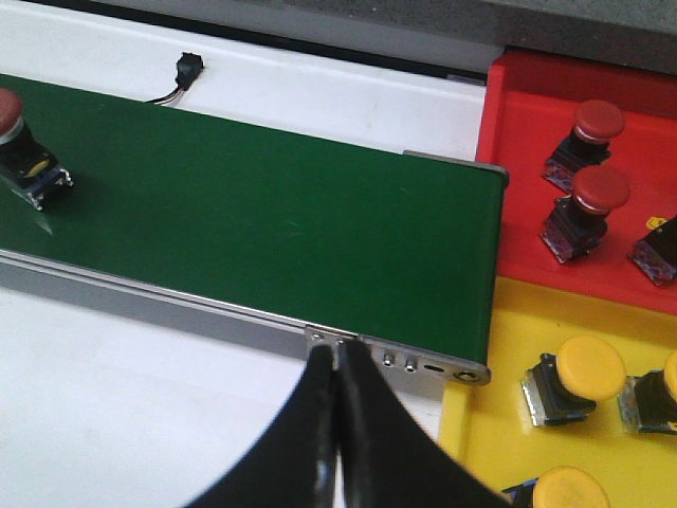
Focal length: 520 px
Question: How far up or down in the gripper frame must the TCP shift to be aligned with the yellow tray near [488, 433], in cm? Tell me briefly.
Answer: 16.9 cm down in the tool frame.

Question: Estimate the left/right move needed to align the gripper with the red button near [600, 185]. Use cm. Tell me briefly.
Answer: 17.8 cm right.

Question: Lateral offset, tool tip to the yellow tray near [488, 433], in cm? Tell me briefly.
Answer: From here, 9.7 cm right.

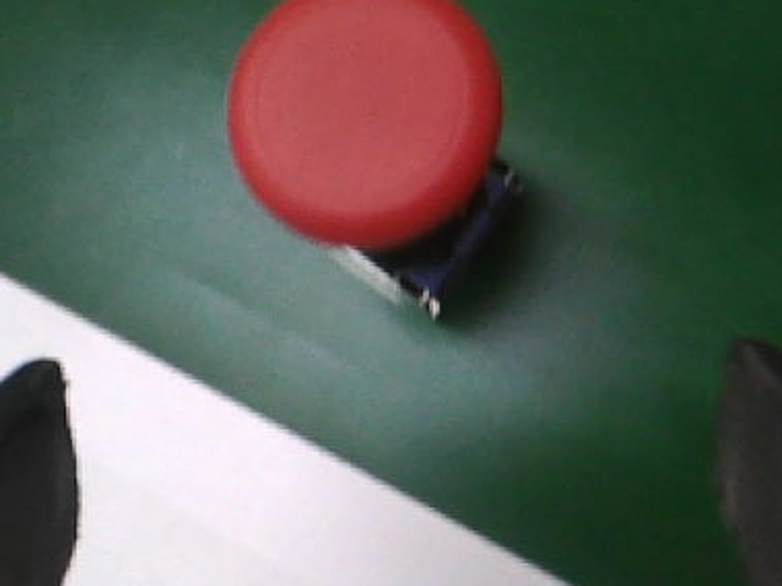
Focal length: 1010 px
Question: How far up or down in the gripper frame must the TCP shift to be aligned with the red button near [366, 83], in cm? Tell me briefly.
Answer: 3.6 cm up in the tool frame.

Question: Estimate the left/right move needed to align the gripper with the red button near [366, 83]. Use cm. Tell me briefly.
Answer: 0.6 cm left.

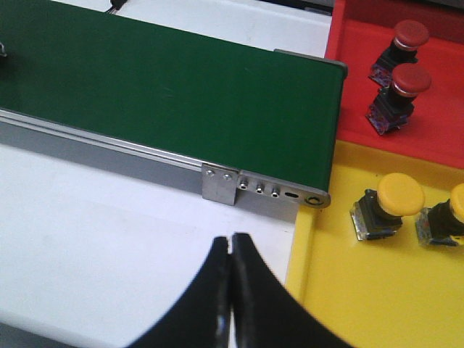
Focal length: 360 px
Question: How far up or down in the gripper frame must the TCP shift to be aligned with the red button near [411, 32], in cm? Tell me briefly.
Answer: 6.9 cm up in the tool frame.

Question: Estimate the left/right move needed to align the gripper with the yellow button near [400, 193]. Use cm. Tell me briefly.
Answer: 13.3 cm right.

